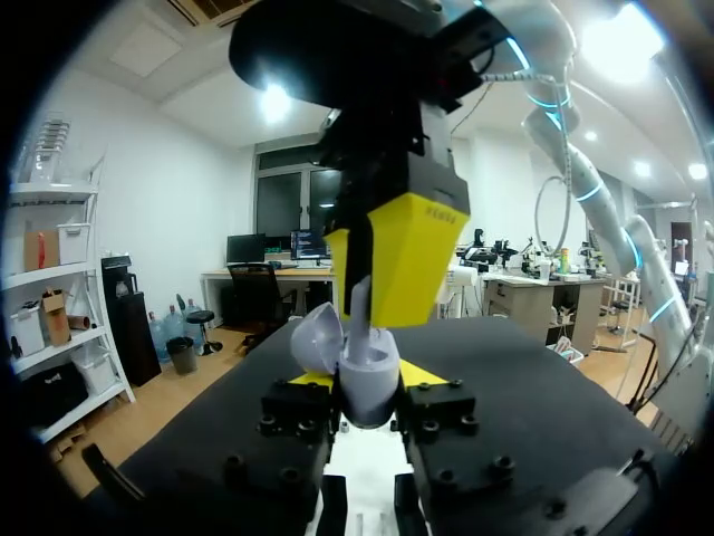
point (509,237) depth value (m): 2.4
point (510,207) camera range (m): 2.4
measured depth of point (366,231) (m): 0.1
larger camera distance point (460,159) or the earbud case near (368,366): point (460,159)
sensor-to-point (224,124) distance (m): 2.0
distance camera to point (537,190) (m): 2.4
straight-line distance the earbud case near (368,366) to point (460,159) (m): 3.2
